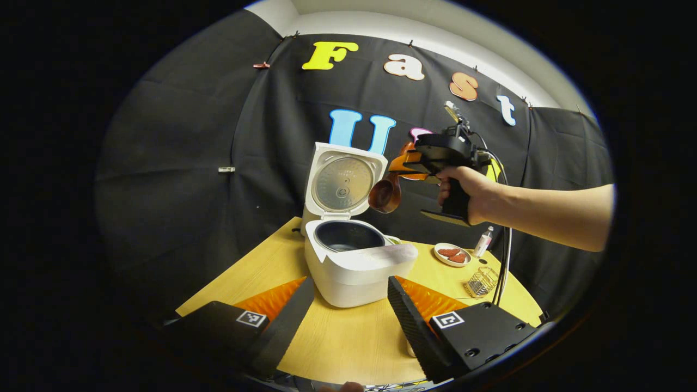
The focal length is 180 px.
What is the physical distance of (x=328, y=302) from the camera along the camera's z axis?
0.340 meters

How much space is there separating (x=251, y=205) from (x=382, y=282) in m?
0.816

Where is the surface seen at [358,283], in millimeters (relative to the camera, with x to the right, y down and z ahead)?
(18, 183, 304)

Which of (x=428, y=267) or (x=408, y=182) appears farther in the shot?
(x=408, y=182)

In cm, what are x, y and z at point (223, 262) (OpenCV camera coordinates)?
(-74.7, 41.4, 77.2)

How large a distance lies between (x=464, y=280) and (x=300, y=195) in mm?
881

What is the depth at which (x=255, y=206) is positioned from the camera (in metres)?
0.859

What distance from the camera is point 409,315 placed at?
8.3cm

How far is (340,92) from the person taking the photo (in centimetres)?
73.2

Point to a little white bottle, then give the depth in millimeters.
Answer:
(483,242), 676 millimeters

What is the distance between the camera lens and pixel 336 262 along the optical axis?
298mm

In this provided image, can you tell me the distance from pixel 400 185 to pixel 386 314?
674 mm

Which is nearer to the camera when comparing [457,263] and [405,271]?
[405,271]

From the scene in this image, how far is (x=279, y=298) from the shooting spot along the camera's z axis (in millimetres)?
101

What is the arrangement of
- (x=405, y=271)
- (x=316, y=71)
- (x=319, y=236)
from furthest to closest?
(x=316, y=71)
(x=319, y=236)
(x=405, y=271)

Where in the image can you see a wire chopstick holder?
[482,281]

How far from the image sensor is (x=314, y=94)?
2.407 feet

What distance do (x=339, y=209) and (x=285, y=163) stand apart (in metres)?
0.463

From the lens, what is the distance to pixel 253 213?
86.3 centimetres
